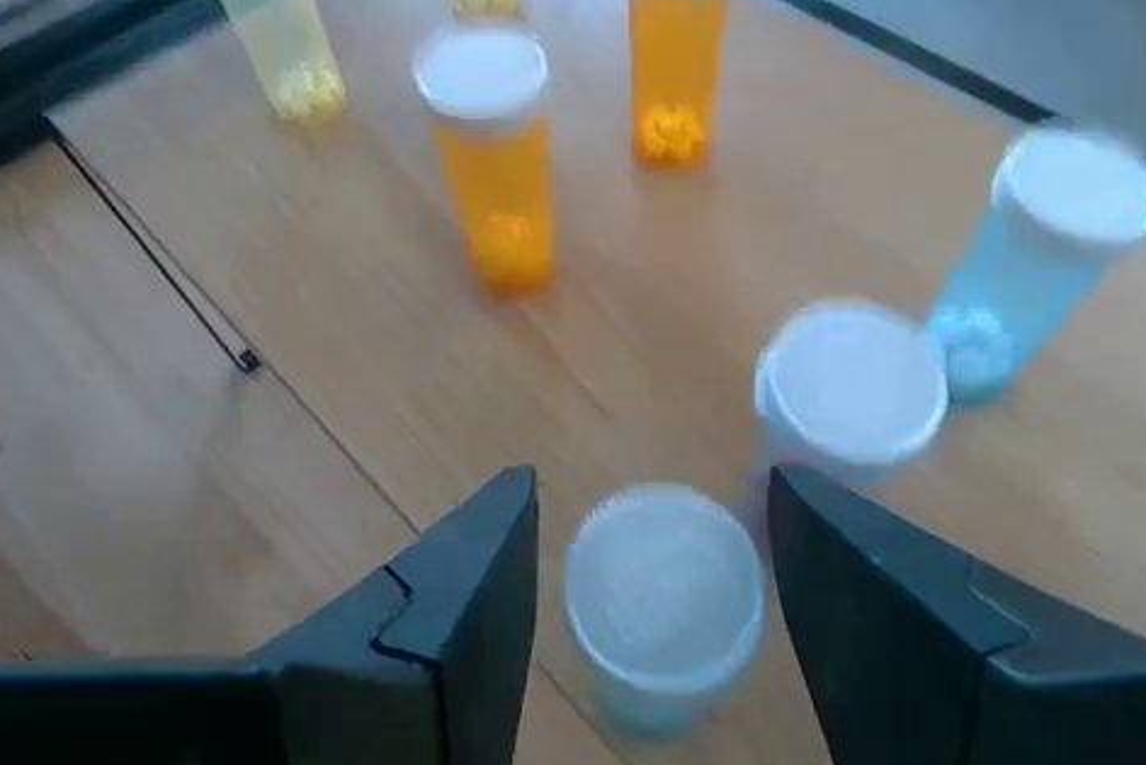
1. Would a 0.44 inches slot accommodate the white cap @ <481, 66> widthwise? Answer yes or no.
no
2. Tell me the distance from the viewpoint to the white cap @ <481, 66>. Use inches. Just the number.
6.1
